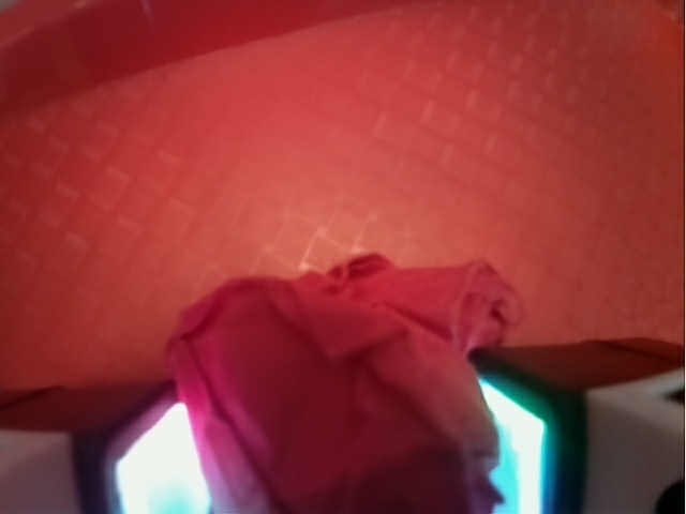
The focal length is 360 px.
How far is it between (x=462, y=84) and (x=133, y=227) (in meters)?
0.114

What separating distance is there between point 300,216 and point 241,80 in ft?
0.151

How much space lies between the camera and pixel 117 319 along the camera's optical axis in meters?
0.098

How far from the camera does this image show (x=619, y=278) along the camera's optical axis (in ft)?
0.375

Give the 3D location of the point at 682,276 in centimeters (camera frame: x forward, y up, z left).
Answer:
(11.6, -0.5, -13.2)

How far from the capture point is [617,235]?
11.6 cm

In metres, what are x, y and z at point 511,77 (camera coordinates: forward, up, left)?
(0.117, 0.064, -0.064)

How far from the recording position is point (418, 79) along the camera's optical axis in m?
0.113

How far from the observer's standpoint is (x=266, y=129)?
107 millimetres

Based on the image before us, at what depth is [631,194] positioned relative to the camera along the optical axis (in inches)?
4.66

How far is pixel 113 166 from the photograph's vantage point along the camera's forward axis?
0.101m

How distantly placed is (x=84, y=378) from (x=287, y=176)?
83mm

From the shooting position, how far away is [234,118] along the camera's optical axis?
0.106 m

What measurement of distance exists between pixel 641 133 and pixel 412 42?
0.095 metres

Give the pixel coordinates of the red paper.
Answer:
(343, 375)
